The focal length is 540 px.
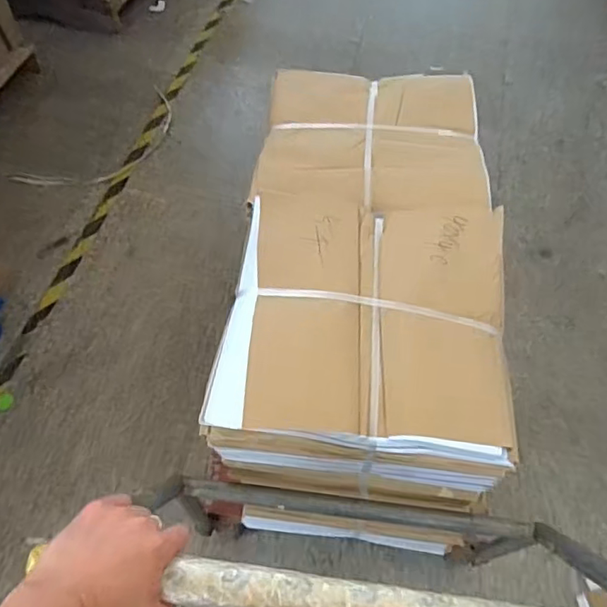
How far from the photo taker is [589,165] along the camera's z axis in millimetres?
1992

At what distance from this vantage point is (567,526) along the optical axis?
1284 mm

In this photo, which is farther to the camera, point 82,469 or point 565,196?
point 565,196

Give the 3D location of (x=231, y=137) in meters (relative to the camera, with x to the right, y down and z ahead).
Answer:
(-0.261, -0.602, 1.976)

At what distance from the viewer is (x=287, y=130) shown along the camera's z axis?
1013mm

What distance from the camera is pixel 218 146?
195.6 centimetres

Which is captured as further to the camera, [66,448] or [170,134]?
[170,134]

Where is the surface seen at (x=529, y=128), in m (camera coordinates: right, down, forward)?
(0.904, -0.703, 2.126)

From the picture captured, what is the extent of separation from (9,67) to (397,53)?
61.23 inches

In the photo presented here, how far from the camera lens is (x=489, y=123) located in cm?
213.9

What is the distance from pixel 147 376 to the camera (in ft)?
4.815

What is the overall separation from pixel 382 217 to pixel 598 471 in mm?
997

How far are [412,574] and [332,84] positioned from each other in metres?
1.117

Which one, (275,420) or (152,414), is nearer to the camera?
(275,420)

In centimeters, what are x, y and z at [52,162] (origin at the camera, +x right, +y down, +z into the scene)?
(-94.7, -53.3, 208.4)

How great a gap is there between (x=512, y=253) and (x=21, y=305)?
1490 millimetres

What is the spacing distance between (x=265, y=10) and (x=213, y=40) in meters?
0.319

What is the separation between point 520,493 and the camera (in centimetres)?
129.8

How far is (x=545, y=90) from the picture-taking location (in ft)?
7.445

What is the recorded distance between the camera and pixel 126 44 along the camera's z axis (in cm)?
234.0

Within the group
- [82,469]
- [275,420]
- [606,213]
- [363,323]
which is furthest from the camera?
[606,213]

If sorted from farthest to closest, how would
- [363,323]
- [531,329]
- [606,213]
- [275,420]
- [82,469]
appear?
[606,213], [531,329], [82,469], [363,323], [275,420]

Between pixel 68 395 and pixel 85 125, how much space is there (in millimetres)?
1255
